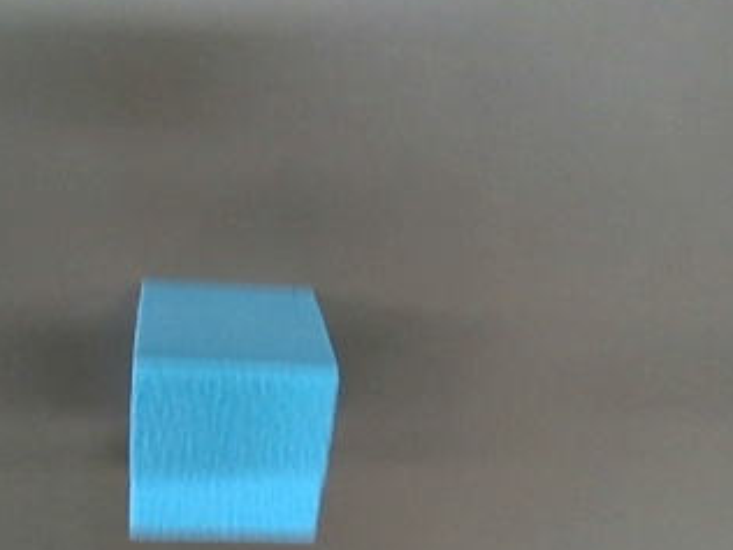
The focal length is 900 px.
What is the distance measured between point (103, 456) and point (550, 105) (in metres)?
0.198

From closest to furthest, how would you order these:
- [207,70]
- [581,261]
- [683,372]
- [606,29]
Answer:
[207,70] < [606,29] < [581,261] < [683,372]

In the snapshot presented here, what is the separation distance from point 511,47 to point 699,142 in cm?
7.5

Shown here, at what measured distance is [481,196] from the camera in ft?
1.020

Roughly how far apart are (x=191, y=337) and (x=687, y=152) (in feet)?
0.582

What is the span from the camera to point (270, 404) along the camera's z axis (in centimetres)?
25.4

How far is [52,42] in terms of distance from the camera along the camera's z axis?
0.864 feet

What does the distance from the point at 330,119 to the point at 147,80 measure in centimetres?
5.9

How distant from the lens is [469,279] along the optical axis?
1.058ft

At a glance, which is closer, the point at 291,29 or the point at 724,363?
the point at 291,29

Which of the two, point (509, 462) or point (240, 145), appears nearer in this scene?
point (240, 145)

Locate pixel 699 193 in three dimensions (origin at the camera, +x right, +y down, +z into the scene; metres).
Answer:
(0.112, -0.027, 0.326)

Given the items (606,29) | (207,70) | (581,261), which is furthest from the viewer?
(581,261)

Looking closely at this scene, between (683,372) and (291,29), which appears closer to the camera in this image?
(291,29)

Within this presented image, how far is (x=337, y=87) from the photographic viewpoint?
28.6 centimetres

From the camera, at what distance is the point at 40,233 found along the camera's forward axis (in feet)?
0.935

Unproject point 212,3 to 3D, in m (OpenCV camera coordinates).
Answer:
(-0.046, -0.081, 0.269)

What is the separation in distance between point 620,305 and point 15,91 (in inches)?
8.68

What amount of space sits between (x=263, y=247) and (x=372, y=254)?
0.123 ft

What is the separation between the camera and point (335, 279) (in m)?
0.312

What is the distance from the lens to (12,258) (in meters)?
0.286

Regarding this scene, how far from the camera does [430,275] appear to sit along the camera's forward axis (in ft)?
1.046

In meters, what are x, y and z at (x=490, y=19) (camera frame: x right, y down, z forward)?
(0.037, -0.078, 0.288)
